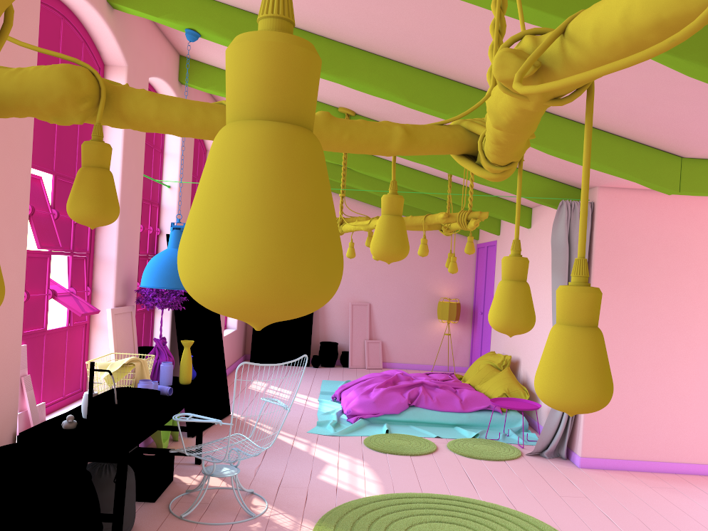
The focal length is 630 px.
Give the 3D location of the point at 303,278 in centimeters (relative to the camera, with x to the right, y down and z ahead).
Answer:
(-3, 1, 35)

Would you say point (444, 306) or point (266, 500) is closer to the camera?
point (266, 500)

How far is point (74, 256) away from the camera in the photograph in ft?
16.5

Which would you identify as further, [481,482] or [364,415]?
[364,415]

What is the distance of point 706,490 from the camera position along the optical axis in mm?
6051

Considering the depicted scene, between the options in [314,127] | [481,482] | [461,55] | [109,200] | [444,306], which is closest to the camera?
[109,200]

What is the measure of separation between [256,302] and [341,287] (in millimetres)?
12218

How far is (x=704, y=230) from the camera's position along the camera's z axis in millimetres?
6569

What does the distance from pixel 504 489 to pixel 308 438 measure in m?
2.29

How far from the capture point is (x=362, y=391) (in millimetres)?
8471

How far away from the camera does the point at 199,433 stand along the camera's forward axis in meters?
5.89

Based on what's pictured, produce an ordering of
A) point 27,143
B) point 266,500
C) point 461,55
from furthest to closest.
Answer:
point 266,500, point 461,55, point 27,143

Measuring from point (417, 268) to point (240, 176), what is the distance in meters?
12.3

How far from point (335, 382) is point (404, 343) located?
240cm

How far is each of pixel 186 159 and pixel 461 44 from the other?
13.7ft

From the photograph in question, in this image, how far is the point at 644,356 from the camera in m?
6.55

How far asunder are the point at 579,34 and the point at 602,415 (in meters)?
6.51

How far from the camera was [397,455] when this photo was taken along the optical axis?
6597 millimetres

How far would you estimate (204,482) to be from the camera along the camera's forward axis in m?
4.83

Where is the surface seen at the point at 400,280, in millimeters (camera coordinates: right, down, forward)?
(929, 292, 12571)

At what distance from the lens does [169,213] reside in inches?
281

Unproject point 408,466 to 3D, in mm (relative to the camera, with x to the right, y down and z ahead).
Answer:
(540, 1994, 6228)

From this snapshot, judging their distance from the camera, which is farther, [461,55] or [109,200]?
[461,55]
